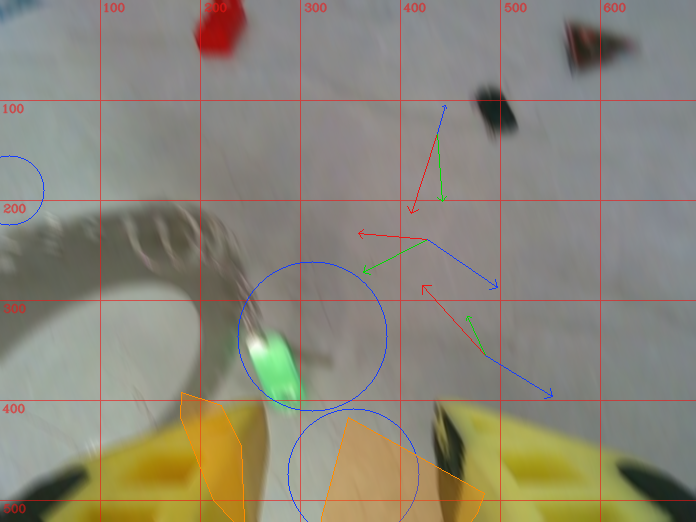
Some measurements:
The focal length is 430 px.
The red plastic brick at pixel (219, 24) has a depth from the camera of 16.2 inches.
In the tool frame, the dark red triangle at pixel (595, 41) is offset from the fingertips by 8.8 inches to the right, 3.2 inches up and 14.2 inches forward.
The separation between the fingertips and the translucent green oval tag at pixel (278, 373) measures 5.5 inches.
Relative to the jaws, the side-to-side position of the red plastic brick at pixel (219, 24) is 4.9 inches to the left.
